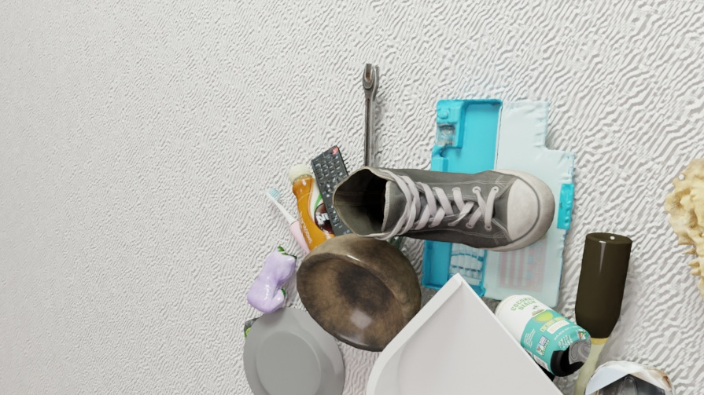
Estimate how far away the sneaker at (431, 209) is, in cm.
78.4
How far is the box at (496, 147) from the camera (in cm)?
82.3
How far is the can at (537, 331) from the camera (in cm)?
75.5
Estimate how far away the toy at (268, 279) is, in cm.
107.1
